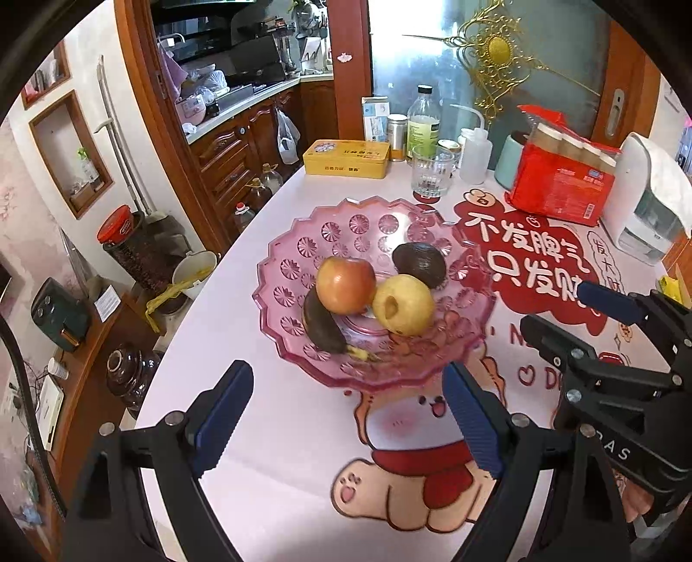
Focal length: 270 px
Depth to the pink bowl at [298, 242], please. -> 35.0 cm
What distance is the spot at [521, 257] from the camera at? -> 38.2 cm
does the spot at [283, 181] exceed 90 cm in distance from the camera
Write 1 for yes and 0 for no. -> 1
